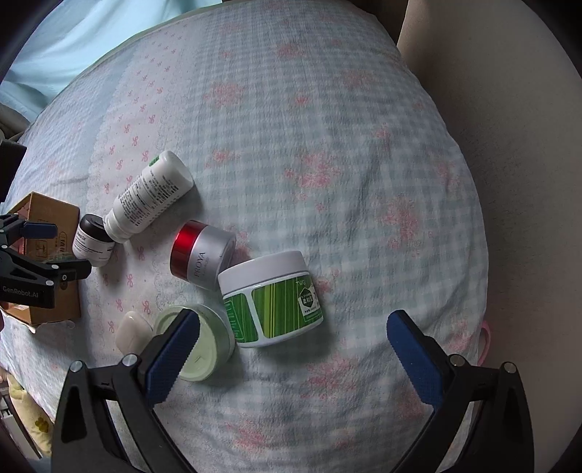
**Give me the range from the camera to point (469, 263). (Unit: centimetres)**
18.9 cm

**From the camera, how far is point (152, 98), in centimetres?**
22.5 cm

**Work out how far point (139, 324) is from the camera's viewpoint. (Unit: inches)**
7.5 in

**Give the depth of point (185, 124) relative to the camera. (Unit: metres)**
0.218 m

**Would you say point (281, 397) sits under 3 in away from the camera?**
Nope

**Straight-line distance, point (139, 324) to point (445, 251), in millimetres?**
331 mm

